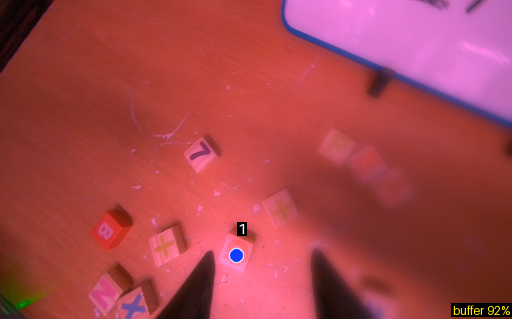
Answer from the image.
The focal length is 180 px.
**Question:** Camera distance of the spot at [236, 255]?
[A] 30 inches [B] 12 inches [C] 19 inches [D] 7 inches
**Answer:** D

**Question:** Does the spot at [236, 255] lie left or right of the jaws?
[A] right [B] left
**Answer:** B

